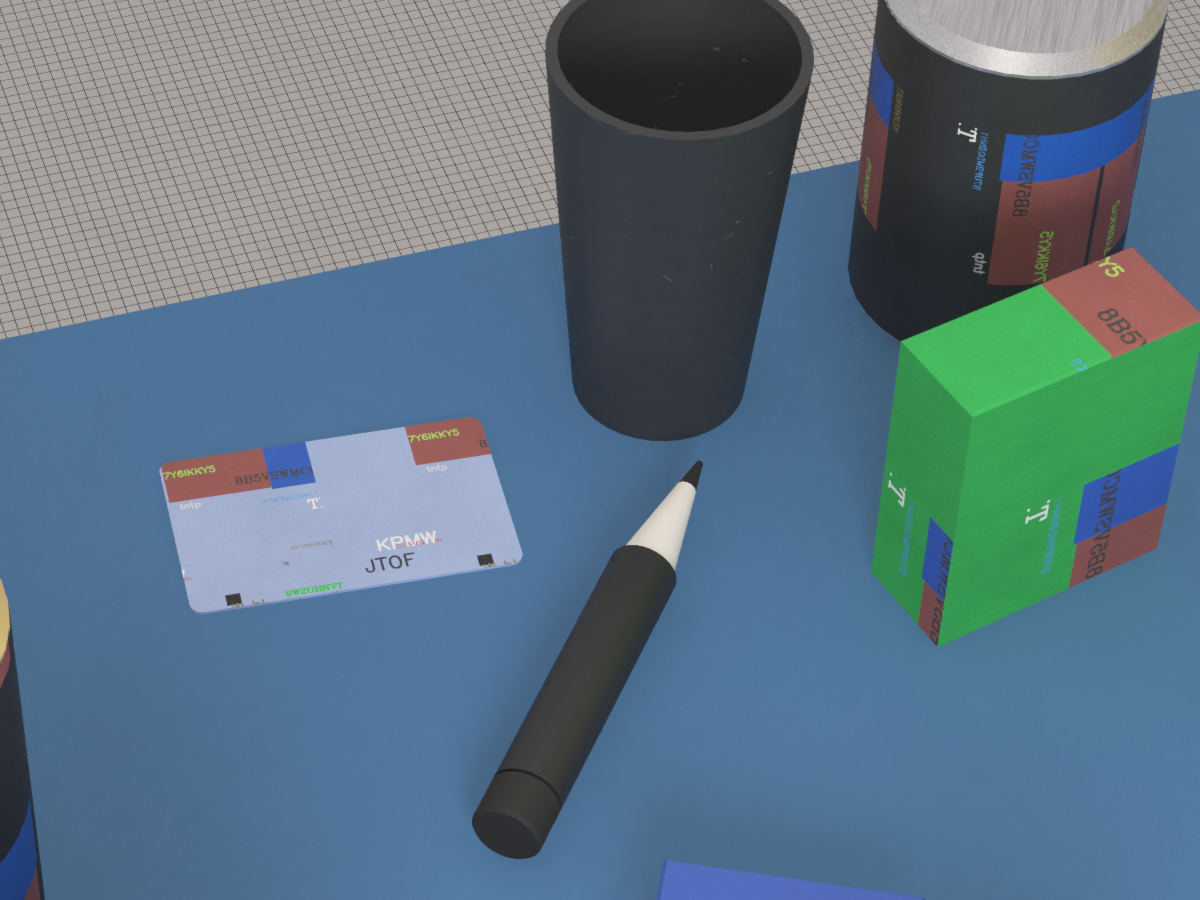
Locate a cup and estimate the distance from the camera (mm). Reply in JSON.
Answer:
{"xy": [670, 197], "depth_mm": 880}

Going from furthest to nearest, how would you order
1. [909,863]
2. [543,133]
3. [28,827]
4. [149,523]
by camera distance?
[543,133] > [149,523] > [909,863] > [28,827]

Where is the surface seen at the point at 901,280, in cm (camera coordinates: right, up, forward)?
(8.1, 4.5, 96.1)

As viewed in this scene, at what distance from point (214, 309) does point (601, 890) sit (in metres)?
0.223

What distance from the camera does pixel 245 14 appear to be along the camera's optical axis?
2.328 metres

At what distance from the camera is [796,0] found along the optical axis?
235.8cm

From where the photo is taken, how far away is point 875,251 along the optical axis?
0.965 m

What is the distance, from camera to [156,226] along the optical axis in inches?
85.88

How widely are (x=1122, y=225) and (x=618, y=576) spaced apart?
17.6 cm

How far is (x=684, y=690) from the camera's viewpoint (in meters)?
0.891

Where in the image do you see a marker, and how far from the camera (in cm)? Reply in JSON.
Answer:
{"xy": [585, 682], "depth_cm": 86.9}

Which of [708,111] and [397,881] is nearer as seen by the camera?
[397,881]

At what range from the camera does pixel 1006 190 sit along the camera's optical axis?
0.924m

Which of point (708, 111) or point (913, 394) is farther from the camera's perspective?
point (708, 111)

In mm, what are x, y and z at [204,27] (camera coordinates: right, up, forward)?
(-255, 273, 2317)

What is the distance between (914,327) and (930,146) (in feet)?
0.206

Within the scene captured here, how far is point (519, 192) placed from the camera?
221.5 cm

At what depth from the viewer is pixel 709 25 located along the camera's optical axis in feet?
3.009

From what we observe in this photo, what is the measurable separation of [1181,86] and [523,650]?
149.2cm
